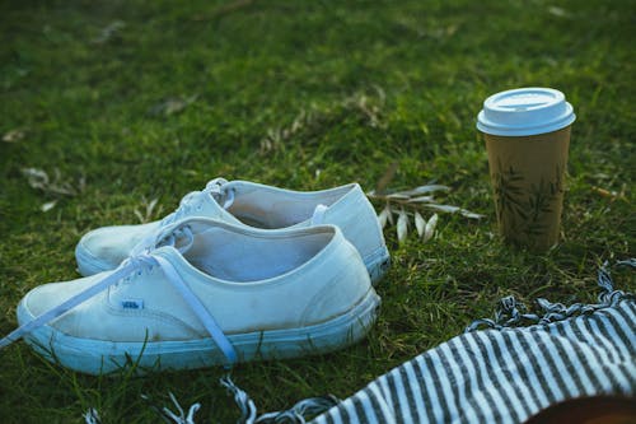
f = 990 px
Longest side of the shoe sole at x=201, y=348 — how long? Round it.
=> about 28 cm
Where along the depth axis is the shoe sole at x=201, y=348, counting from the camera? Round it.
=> about 82 cm
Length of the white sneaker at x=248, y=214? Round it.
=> about 28 cm
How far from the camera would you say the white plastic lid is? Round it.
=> about 85 cm
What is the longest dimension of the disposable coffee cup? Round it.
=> about 14 cm
